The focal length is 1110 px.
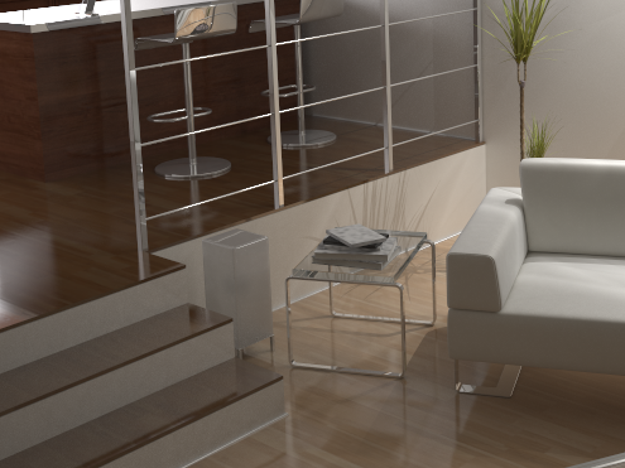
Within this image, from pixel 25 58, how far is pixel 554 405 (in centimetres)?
301

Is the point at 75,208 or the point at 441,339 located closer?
the point at 441,339

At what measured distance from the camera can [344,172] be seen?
543 centimetres

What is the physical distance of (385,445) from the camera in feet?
12.4

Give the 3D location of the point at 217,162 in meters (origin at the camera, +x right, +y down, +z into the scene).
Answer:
(-0.48, -0.37, 5.66)

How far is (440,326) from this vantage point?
15.5 feet

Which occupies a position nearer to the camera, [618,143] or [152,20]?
[618,143]

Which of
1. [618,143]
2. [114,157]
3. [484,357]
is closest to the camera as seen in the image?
[484,357]

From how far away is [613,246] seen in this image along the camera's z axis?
424 centimetres

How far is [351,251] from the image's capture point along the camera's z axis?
4.26 m

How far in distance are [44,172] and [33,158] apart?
0.35ft

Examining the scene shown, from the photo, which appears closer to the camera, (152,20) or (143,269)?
(143,269)

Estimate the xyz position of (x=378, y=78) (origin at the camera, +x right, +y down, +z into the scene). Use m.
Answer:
(0.38, -0.90, 6.35)

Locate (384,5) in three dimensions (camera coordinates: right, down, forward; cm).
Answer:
(34, -108, 517)

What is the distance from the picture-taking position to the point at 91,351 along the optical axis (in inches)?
152

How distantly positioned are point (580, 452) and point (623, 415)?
311 millimetres

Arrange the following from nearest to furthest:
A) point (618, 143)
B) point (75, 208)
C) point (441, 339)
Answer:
point (441, 339) < point (75, 208) < point (618, 143)

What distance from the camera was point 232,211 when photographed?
191 inches

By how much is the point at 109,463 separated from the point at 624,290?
5.98 feet

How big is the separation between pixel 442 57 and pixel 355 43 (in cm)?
64

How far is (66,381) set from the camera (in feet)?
11.9

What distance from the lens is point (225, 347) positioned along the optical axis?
4.09 m

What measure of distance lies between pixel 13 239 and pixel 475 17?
104 inches
